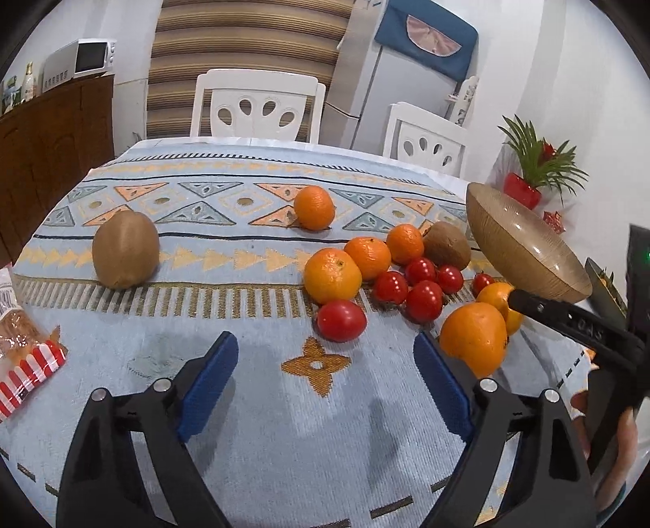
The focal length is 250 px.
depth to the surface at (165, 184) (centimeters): 25.7
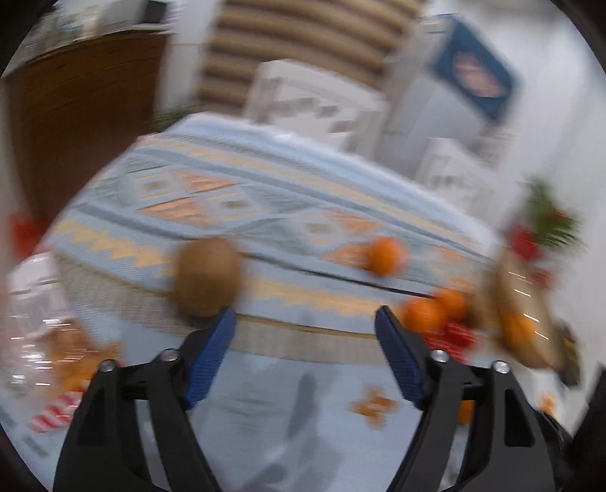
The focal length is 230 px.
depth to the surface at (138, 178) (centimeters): 21.5
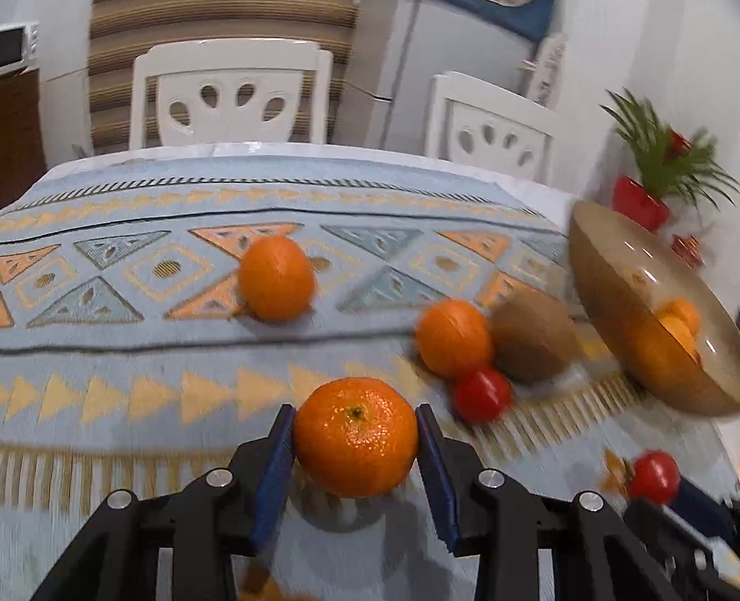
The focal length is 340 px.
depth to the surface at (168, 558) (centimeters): 7.7
